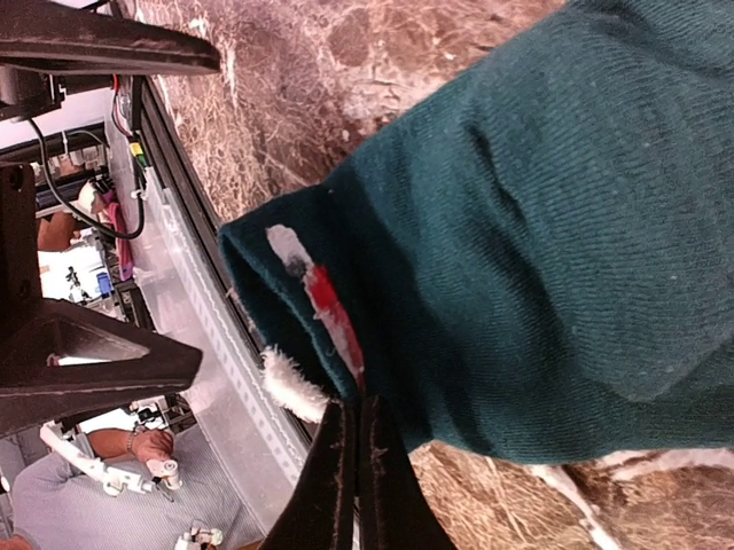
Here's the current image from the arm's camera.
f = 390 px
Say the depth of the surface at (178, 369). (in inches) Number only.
3.6
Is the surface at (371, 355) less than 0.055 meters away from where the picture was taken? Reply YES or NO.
NO
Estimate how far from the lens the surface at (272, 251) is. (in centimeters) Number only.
8.5
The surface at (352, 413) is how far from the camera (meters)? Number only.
0.077
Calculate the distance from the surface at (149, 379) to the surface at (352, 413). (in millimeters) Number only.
50
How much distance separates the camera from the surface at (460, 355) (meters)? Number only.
0.081
